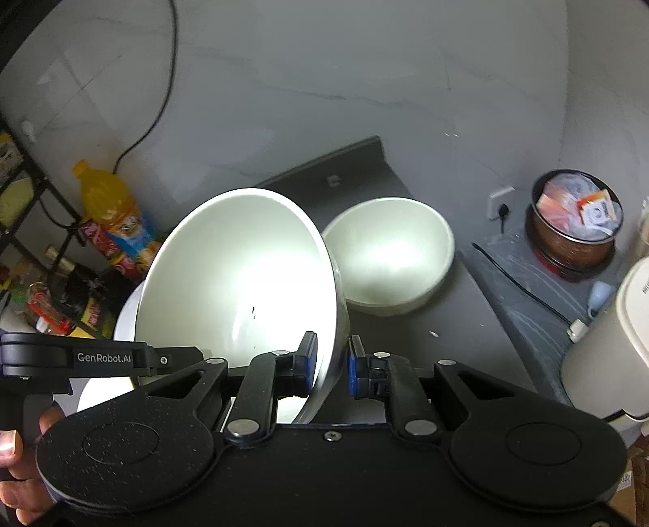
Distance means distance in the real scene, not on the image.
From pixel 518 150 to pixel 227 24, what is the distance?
2.252 ft

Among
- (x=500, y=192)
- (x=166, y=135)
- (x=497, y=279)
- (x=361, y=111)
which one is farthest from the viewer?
(x=500, y=192)

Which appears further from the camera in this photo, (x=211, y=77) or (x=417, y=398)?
(x=211, y=77)

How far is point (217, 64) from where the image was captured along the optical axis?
35.9 centimetres

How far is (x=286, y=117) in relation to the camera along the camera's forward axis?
0.457m

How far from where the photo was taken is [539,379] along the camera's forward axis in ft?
1.471

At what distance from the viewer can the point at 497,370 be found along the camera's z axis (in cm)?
27.4

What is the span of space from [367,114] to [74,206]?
592mm

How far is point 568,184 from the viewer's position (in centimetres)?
50.0

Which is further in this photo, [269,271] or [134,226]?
[134,226]

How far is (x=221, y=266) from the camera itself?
7.68 inches

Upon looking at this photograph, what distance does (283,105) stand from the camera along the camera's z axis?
1.442ft

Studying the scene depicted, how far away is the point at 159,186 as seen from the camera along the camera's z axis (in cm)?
47.9

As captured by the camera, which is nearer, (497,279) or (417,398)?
(417,398)

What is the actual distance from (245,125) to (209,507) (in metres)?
0.512

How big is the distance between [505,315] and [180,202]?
680 mm

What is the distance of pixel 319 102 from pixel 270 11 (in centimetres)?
17.9

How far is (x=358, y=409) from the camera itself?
0.299 meters

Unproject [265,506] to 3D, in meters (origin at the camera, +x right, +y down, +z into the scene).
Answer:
(-0.010, 0.038, 0.036)

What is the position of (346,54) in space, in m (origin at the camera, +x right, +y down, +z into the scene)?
(0.024, -0.340, 0.395)

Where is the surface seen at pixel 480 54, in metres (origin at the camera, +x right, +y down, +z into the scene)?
(0.282, -0.406, 0.419)

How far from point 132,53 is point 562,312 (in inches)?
35.51

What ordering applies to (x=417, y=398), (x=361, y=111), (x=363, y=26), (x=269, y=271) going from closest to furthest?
(x=417, y=398), (x=269, y=271), (x=363, y=26), (x=361, y=111)
